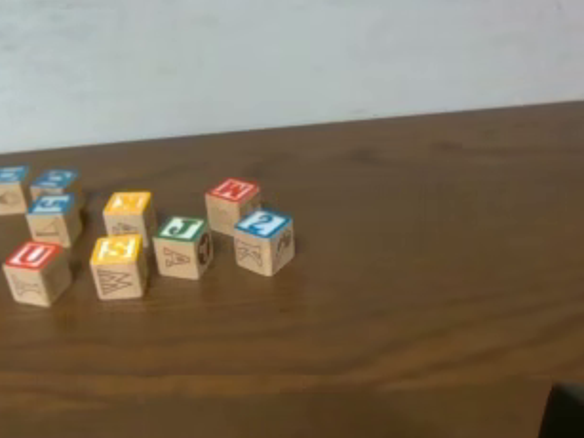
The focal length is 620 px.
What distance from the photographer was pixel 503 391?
1.053 ft

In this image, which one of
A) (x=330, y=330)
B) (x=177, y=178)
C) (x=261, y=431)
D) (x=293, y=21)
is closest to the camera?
(x=261, y=431)

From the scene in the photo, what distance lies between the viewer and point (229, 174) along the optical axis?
541mm

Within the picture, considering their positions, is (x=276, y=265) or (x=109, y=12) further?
(x=109, y=12)

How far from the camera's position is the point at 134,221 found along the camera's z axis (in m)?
0.432

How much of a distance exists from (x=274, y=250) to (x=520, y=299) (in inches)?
5.87

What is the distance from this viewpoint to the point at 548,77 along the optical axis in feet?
2.052

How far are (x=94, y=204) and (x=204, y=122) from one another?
15.9 centimetres

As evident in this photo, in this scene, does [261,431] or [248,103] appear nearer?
[261,431]

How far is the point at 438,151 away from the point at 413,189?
0.073 metres

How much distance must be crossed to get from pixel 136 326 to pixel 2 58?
34.3cm

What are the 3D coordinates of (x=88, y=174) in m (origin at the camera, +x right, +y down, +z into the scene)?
(-0.189, -0.042, 0.555)

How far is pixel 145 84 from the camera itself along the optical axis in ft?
1.930

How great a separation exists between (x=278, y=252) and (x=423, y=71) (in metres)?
0.292

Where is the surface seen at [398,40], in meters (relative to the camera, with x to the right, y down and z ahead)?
(0.097, -0.165, 0.593)

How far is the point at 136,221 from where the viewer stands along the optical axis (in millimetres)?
432

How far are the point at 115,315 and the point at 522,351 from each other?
23.6 cm

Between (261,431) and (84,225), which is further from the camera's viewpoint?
(84,225)

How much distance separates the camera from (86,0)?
54.3 cm

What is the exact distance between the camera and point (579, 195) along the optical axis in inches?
19.01

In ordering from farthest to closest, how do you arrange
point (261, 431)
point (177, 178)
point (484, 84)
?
point (484, 84) > point (177, 178) > point (261, 431)

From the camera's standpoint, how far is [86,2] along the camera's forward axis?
544mm

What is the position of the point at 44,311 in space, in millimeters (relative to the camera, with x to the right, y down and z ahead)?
(-161, 60, 384)
